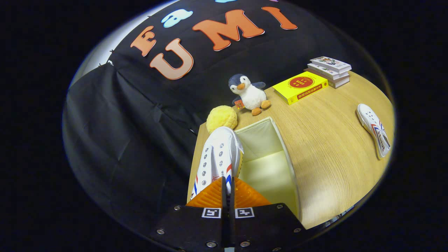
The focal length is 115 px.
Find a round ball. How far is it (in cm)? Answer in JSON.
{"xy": [221, 118], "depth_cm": 50.5}
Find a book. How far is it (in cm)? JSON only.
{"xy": [300, 86], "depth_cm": 43.0}
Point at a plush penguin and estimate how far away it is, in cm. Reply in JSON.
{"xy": [249, 93], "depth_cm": 49.4}
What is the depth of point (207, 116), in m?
0.993
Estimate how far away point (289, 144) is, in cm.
33.6
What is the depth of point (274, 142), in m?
0.292
